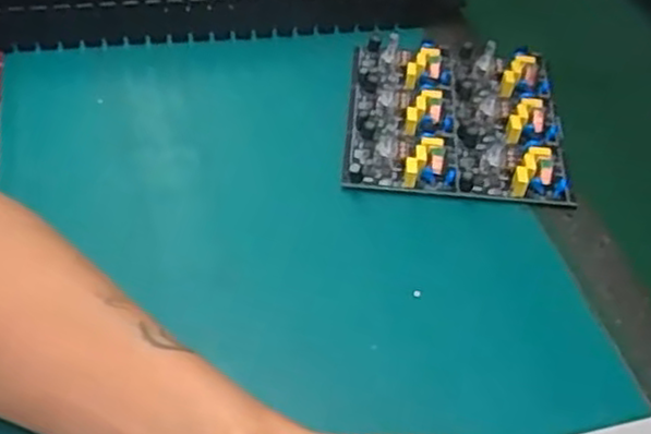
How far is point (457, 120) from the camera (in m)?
0.477
